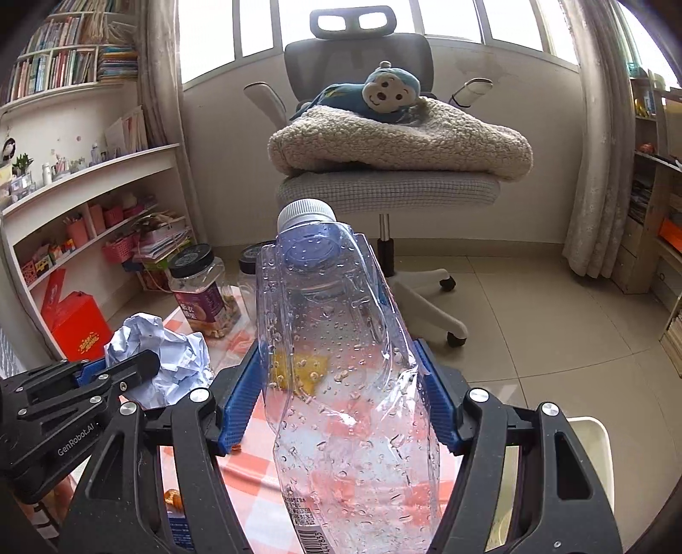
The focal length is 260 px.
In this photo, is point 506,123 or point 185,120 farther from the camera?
point 185,120

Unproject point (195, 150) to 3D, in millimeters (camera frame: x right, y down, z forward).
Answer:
(-780, -690, 1130)

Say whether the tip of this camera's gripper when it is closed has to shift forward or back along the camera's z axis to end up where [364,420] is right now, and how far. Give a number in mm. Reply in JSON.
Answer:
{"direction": "back", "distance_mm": 49}

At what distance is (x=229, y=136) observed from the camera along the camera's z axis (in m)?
1.087

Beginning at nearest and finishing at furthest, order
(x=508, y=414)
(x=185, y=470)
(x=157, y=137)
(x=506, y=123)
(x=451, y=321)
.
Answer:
(x=185, y=470) < (x=508, y=414) < (x=451, y=321) < (x=506, y=123) < (x=157, y=137)

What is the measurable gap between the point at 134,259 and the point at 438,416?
1480mm

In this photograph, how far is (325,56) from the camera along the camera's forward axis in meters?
0.677

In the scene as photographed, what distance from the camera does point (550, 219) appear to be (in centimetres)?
101.8

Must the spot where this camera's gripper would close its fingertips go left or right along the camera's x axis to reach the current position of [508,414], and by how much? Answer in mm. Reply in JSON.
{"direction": "right", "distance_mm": 56}

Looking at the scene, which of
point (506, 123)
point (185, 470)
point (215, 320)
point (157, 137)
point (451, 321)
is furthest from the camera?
point (157, 137)

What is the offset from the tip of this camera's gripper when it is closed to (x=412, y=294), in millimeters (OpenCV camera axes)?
(212, 10, 632)

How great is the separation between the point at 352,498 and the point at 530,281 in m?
1.218

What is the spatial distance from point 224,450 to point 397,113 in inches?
23.37

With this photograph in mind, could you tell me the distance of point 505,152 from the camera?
39.6 cm

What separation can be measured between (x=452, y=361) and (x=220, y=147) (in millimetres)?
1371

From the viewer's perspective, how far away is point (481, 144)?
390 mm

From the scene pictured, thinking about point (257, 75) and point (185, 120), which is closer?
point (257, 75)

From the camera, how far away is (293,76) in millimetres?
671

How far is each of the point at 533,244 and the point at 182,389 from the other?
4.858 feet

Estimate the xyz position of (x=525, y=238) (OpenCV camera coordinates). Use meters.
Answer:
(0.953, -0.209, 1.105)

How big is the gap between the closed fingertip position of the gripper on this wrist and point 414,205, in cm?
36.9

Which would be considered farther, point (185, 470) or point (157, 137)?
point (157, 137)

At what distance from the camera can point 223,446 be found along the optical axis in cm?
6.0

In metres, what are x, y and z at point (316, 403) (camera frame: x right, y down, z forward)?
(-0.009, 0.044, 0.085)

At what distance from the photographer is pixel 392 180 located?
0.427m

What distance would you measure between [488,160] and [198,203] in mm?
1371

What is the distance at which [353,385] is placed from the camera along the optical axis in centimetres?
8.6
